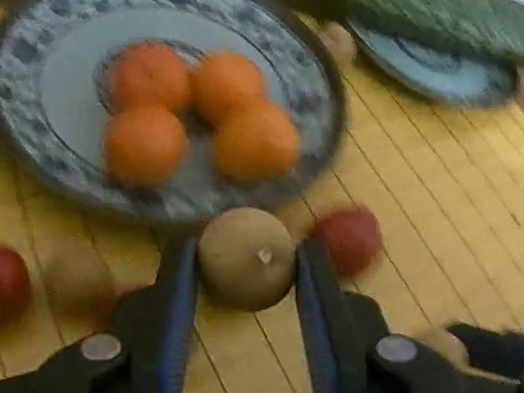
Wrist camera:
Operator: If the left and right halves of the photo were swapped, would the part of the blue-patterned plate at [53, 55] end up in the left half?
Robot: no
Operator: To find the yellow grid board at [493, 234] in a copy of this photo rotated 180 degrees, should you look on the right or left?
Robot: left
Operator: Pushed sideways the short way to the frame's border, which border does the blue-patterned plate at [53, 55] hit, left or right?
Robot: left
